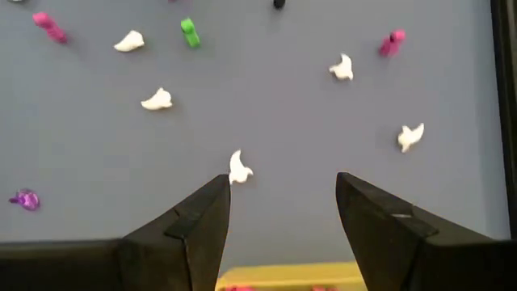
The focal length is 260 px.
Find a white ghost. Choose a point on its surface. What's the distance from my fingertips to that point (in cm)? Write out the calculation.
Where the fingertips would meet: at (282, 189), depth ≈ 10.9 cm
White ghost: at (238, 169), depth ≈ 26.0 cm
Ahead = object depth - fingertip depth = 26.0 - 10.9 = 15.1 cm
Right of the fingertips ≈ -2.9 cm
Down from the fingertips ≈ 0.6 cm
Straight-line distance = sqrt(ahead^2 + right^2 + down^2) = sqrt(15.1^2 + (-2.9)^2 + 0.6^2) = 15.4 cm
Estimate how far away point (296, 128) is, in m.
0.279
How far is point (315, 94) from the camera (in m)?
0.287
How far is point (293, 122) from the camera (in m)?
0.279
